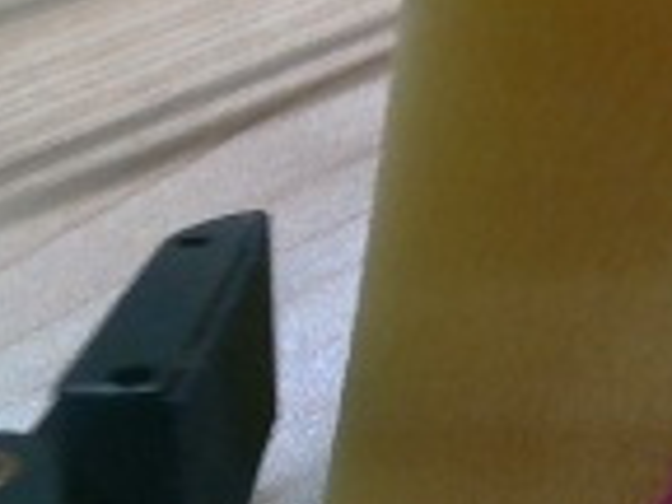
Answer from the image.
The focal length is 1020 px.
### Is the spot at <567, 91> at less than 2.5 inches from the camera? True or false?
True

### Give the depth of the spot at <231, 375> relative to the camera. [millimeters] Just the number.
82

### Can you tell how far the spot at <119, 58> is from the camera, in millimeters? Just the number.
155

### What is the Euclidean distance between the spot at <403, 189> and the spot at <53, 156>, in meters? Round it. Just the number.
0.10

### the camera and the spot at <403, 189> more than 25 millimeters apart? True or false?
True

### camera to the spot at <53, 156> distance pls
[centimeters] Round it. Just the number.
14

